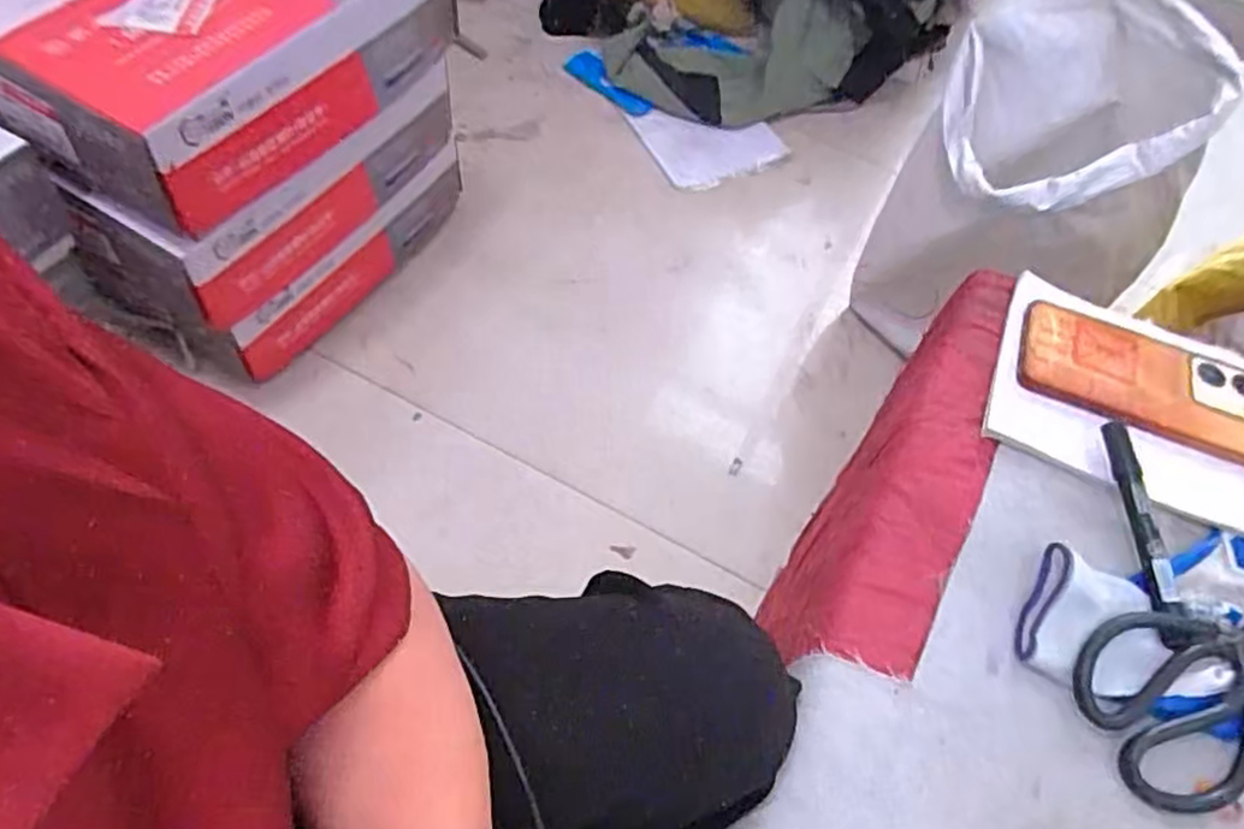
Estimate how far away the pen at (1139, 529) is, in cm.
47.3
